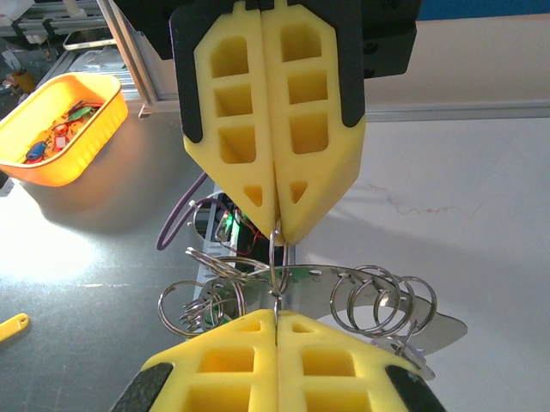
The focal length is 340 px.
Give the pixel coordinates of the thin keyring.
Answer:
(273, 257)

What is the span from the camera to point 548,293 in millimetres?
401

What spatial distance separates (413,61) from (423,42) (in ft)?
0.119

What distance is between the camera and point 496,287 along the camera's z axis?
41.0cm

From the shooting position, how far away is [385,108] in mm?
663

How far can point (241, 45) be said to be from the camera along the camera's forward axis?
0.305 ft

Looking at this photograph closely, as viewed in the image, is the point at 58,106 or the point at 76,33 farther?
the point at 76,33

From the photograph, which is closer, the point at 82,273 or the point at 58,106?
the point at 82,273

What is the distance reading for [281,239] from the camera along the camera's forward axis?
9.6 cm

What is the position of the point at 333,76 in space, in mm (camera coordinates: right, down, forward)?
(16, -34, 88)

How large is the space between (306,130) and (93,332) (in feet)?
1.398

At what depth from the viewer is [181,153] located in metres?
0.588

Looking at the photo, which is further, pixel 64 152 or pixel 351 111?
pixel 64 152

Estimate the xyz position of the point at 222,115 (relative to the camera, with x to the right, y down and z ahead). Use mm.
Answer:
(-15, -26, 96)

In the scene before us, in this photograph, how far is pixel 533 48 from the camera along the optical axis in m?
0.597

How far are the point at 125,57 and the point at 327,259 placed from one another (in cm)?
51.0

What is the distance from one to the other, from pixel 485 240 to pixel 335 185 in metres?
0.448

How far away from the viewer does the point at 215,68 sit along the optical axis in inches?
3.71
